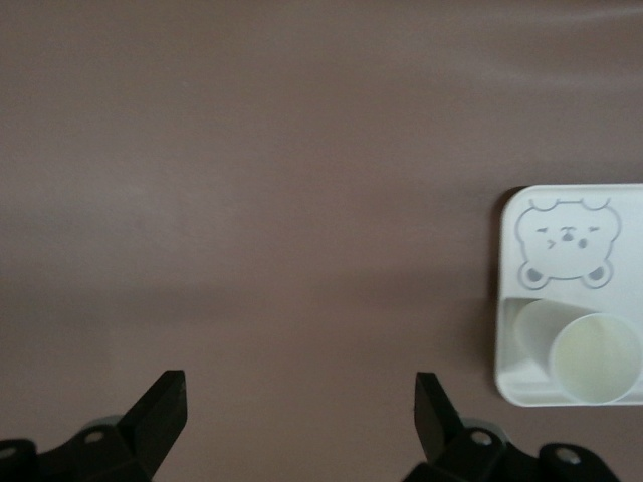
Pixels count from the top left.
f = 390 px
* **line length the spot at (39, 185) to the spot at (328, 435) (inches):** 15.0
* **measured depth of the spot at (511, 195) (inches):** 14.9
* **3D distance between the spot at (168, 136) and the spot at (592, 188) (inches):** 16.1
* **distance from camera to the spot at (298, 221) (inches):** 15.0
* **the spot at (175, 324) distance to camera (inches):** 15.4
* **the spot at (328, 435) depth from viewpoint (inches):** 15.9
